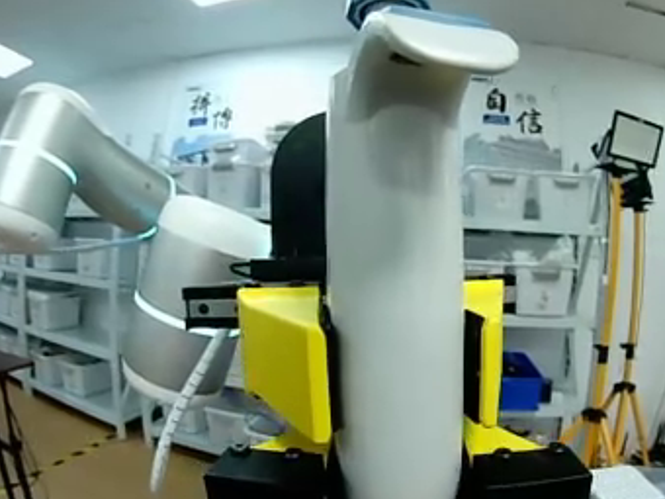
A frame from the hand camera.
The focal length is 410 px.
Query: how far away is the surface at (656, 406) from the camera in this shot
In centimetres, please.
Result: 185.4 cm
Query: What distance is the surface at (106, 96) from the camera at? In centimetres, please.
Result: 302.2 cm
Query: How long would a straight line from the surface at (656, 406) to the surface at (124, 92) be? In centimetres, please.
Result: 454.6 cm
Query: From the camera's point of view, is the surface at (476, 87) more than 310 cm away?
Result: nope
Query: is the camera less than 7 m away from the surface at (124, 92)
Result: yep
